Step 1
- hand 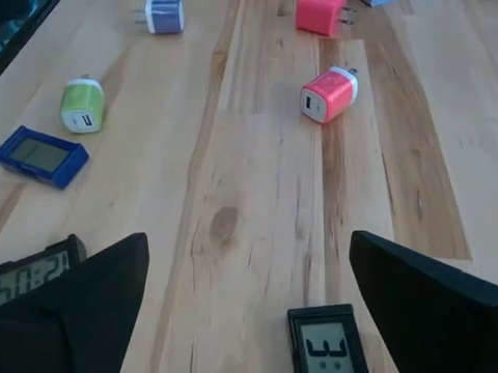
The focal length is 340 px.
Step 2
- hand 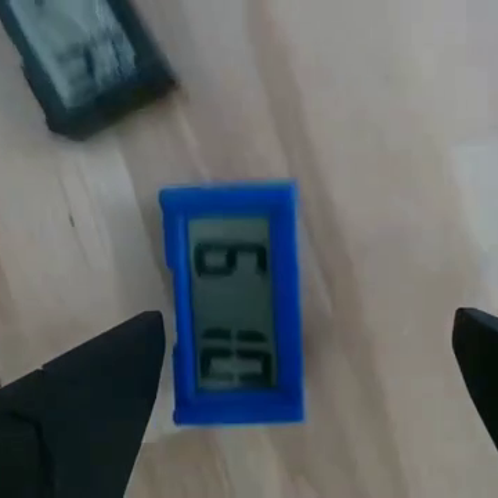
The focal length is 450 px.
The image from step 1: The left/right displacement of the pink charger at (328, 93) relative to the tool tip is 67 mm to the right.
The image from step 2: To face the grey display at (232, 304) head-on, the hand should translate 22 mm to the left and 0 mm up.
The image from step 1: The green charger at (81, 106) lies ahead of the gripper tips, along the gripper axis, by 173 mm.
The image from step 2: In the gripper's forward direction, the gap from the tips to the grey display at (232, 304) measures 9 mm.
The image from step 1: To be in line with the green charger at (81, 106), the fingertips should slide 124 mm to the left.
